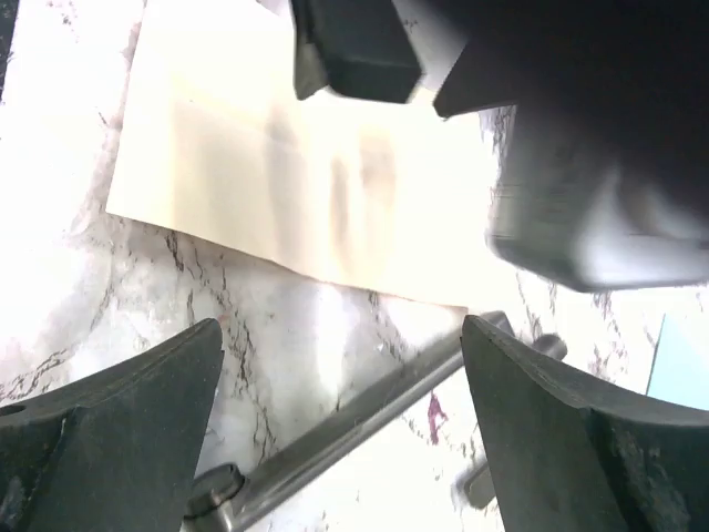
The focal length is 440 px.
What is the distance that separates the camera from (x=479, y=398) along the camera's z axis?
12.7cm

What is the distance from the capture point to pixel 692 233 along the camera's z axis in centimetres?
6.4

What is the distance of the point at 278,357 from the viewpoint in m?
0.203

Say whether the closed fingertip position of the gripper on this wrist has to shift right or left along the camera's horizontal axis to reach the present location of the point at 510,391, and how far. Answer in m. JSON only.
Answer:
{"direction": "right", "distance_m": 0.041}

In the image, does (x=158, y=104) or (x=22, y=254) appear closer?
(x=22, y=254)

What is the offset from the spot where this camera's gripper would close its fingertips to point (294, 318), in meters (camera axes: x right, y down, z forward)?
(-0.025, 0.005, 0.063)

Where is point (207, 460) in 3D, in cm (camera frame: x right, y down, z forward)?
(-6.2, 7.9, 17.8)

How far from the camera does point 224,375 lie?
18.9cm

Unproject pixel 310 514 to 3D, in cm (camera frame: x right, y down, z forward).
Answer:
(-2.1, 11.0, 19.4)

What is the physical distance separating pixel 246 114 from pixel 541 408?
0.657 ft

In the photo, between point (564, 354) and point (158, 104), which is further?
point (564, 354)

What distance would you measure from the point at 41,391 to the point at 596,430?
0.177 metres

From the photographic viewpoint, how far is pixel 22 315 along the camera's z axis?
158mm

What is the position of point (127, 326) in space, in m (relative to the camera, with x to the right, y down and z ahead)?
(-0.093, 0.023, 0.174)

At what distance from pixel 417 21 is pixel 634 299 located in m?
0.297

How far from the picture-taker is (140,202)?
187 mm

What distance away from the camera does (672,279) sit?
0.229 ft

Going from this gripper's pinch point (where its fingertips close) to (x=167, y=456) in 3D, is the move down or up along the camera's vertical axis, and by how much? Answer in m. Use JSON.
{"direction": "down", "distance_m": 0.026}

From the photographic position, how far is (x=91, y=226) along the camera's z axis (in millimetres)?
176

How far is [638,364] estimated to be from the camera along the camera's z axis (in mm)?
360

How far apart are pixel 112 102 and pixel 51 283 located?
0.277 feet

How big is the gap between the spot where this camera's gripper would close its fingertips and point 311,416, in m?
0.076

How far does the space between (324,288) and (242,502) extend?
0.103 m

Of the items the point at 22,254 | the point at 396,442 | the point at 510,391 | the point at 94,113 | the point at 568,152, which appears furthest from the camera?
the point at 396,442

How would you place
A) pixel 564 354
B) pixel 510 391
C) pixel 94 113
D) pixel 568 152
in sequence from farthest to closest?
pixel 564 354
pixel 94 113
pixel 510 391
pixel 568 152

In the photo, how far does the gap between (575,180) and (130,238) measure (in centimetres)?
17.3

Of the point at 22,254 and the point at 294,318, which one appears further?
the point at 294,318
